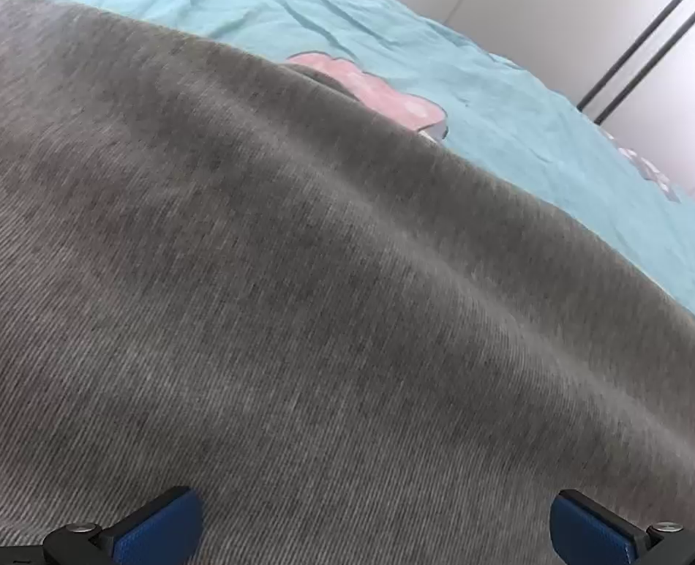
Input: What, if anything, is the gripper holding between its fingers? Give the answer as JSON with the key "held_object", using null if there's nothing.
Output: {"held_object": null}
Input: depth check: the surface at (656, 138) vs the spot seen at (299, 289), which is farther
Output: the surface at (656, 138)
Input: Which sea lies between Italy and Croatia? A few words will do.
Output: The Adriatic Sea
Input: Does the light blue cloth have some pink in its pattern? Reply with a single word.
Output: Yes
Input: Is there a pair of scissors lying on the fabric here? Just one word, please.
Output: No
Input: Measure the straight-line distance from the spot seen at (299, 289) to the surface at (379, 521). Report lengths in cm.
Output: about 7.4 cm
